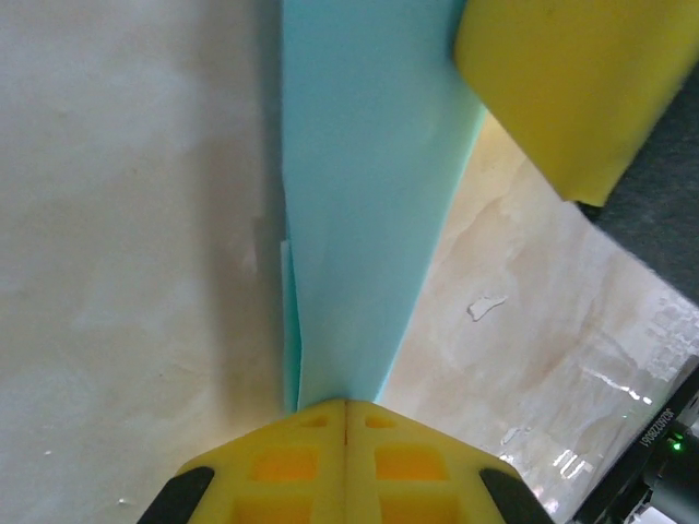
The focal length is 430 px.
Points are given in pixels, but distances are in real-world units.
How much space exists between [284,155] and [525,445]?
0.165m

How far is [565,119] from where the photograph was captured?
6.1 centimetres

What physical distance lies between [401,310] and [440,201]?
0.025m

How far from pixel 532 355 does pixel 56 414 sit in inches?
5.45

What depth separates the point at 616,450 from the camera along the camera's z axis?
28.0 centimetres

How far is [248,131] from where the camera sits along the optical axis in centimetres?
6.2

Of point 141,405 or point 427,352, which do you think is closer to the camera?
point 141,405

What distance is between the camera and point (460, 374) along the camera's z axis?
0.123 meters

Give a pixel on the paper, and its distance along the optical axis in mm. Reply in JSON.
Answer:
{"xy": [365, 186], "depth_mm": 78}

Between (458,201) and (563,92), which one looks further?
(458,201)

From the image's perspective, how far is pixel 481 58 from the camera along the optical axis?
71mm

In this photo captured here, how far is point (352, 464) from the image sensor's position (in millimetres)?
65

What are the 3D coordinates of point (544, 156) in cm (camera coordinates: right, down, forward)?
(3.1, -1.7, 6.5)

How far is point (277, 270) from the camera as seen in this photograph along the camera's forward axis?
7.4 cm

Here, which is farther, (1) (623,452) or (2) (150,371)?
(1) (623,452)

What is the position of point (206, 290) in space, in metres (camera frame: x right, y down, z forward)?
(-0.021, 0.004, 0.067)

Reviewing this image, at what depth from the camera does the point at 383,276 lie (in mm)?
88

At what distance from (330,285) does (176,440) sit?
3.8cm
